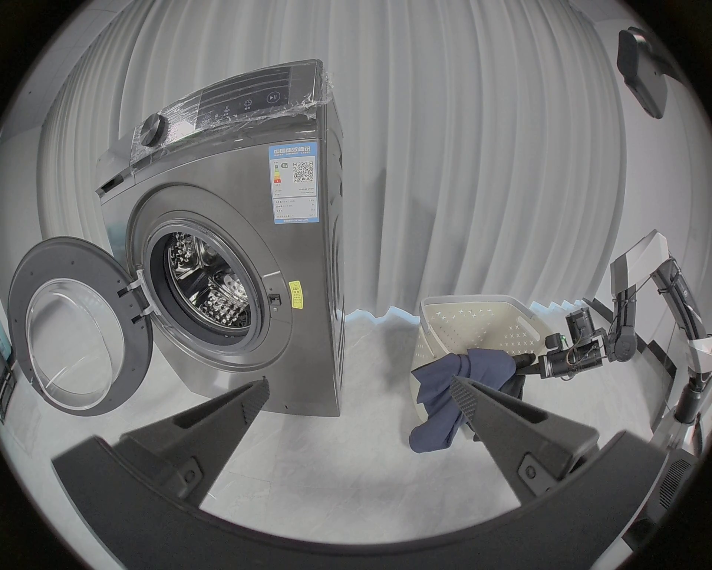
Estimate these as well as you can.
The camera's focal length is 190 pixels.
Q: depth of the grey washing machine at (297, 245)
(in centimetres)
A: 27.9cm
Q: How far back from the lens is the spot at (326, 294) in centimetres?
A: 32.2cm
Q: Compute the depth of the spot at (437, 354) in camera coordinates. (in centimetres)
A: 40.9cm
Q: Can you tell how far the spot at (500, 135) is from the camera in centimetres?
A: 59.4cm
